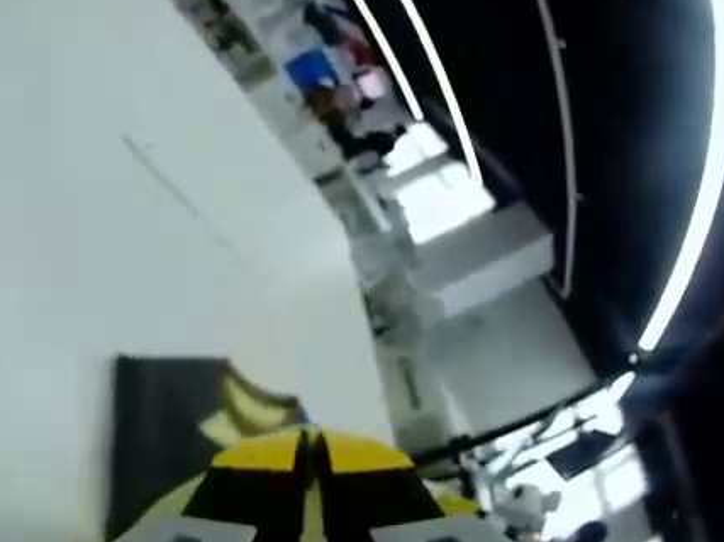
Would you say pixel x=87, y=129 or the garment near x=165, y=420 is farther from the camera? Pixel x=87, y=129.
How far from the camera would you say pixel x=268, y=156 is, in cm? 79.5 centimeters.
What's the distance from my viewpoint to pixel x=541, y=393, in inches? 157.1 inches.
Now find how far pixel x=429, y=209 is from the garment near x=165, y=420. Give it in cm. 608.9 centimeters.
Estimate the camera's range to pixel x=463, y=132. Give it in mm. 5371 millimeters.
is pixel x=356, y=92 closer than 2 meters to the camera No.
